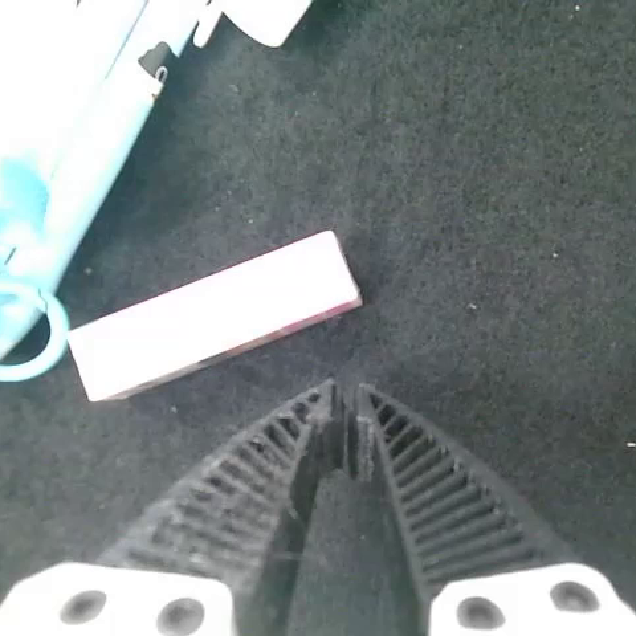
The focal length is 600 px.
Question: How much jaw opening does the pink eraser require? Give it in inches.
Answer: 0.8

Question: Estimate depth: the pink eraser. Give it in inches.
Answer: 5.7

